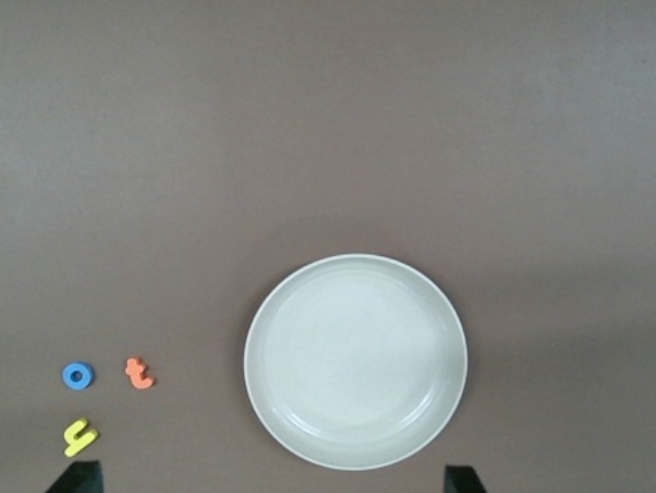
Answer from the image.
Along the viewing direction, how far away is the surface at <433, 450>?
54.2 cm.
What is the distance between the camera and the surface at <207, 228>?
51.6 cm.
Camera-to-surface at <44, 397> range?
52.5 cm.
What's the spatial distance between the surface at <153, 128> and the surface at <291, 75>?
12.8 cm.
Tell me the distance from the viewpoint to the surface at <196, 297>.
52.1 cm.
